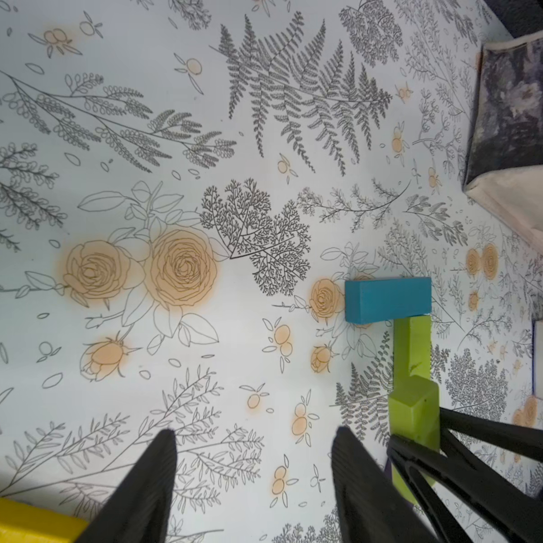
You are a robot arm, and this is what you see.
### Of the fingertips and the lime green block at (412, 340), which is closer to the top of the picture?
the lime green block at (412, 340)

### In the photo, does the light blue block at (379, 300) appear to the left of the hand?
no

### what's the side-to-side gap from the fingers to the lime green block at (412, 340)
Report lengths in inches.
5.2 to the right

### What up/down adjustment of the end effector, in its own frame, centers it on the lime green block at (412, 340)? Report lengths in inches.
2.8 down

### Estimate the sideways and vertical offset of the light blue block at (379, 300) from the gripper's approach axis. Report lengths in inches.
3.8 to the right, 1.3 down

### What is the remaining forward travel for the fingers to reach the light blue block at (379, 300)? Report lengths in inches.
5.1

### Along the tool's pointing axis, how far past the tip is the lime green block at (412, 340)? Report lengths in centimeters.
13.4

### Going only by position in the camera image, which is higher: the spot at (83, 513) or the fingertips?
the fingertips

